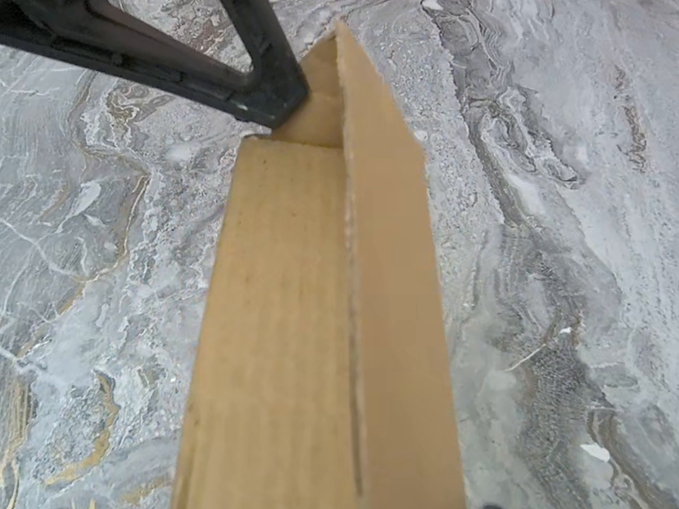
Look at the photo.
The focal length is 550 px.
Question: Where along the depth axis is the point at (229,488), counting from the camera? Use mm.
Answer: Approximately 107 millimetres.

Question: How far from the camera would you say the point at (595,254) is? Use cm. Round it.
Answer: It's 36 centimetres away.

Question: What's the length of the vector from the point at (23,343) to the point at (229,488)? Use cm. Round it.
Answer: Close to 22 centimetres.

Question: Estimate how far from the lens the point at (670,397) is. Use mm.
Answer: 311 millimetres from the camera.

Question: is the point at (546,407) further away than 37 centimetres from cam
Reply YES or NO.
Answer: NO

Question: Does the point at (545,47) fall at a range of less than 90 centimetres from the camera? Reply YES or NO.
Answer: YES

